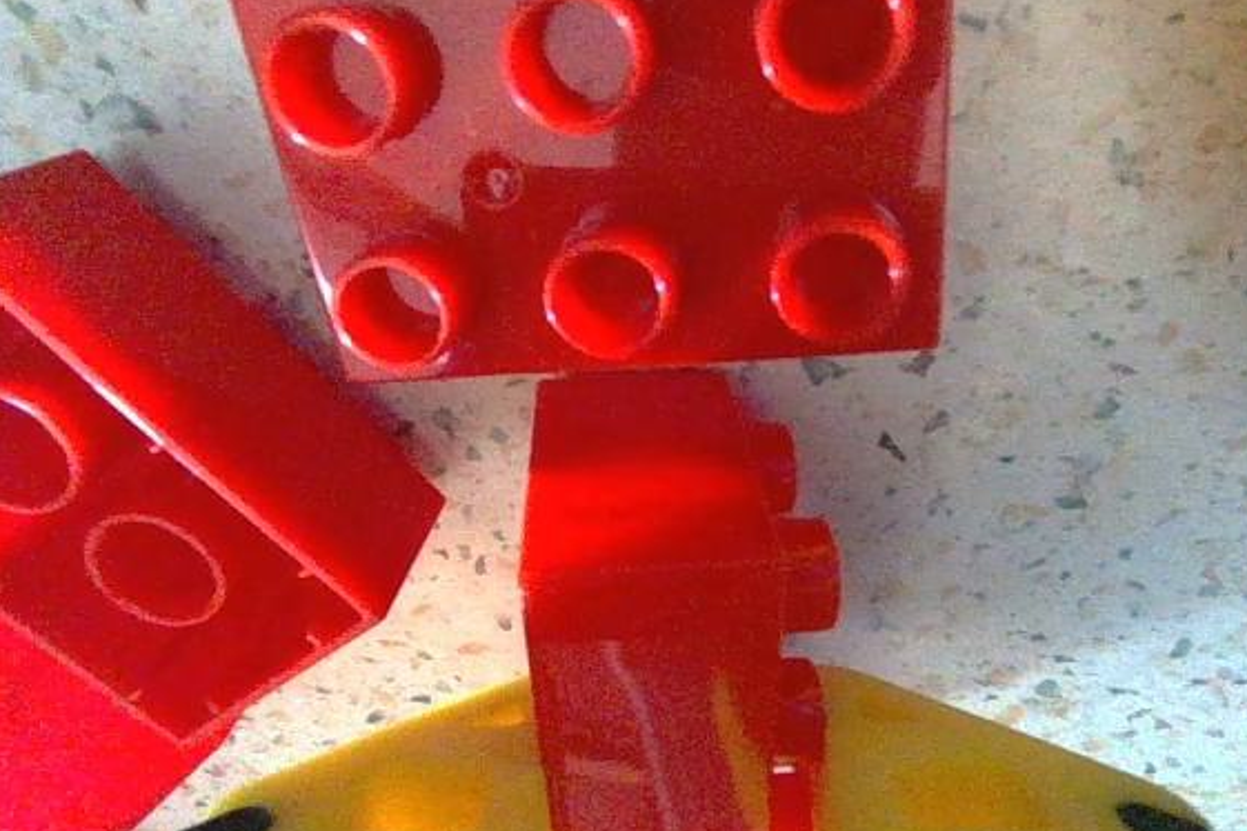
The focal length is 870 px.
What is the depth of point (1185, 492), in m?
0.092
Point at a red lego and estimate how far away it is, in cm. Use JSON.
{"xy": [643, 138], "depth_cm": 5.8}
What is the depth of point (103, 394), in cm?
6.7
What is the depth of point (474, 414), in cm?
9.4
